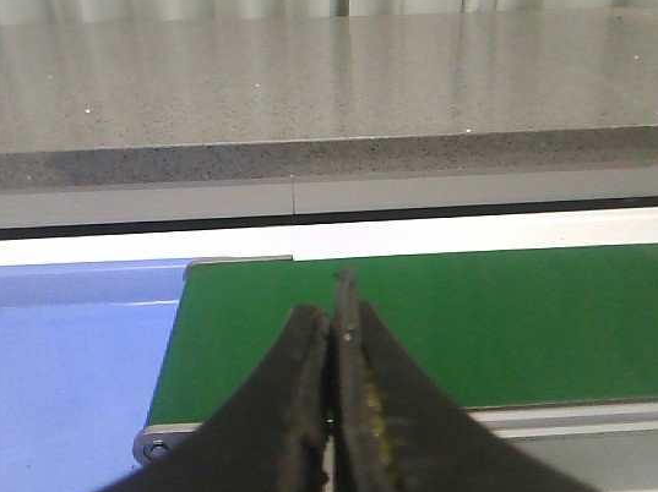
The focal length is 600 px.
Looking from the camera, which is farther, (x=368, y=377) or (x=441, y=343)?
(x=441, y=343)

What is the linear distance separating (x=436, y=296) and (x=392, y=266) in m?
0.044

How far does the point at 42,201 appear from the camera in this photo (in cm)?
57.9

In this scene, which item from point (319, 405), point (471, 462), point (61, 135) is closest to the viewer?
point (471, 462)

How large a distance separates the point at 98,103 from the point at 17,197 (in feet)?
0.458

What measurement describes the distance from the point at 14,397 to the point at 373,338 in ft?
1.329

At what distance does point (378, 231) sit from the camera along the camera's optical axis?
59.9cm

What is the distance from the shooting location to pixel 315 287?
41.0cm

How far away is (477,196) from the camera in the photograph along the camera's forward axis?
24.04 inches

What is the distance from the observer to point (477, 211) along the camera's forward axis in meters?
0.622

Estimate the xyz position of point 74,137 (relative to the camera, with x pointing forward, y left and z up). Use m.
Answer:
(0.573, 0.242, 0.103)

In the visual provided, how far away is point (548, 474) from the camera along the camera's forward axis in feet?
0.199

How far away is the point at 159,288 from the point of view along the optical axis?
1.645 ft

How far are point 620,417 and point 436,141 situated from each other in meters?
0.313

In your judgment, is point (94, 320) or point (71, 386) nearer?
point (71, 386)

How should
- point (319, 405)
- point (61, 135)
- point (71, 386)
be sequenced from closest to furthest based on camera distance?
point (319, 405) → point (71, 386) → point (61, 135)

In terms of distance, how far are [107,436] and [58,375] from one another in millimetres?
72

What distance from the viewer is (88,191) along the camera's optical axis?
0.577 meters

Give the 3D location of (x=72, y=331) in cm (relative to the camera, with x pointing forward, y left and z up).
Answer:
(47.9, 19.9, -6.6)

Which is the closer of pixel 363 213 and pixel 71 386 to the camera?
pixel 71 386

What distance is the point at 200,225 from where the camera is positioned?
24.06 inches

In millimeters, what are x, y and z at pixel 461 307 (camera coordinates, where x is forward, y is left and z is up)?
(389, -84, -39)

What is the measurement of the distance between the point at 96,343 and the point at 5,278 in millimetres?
97
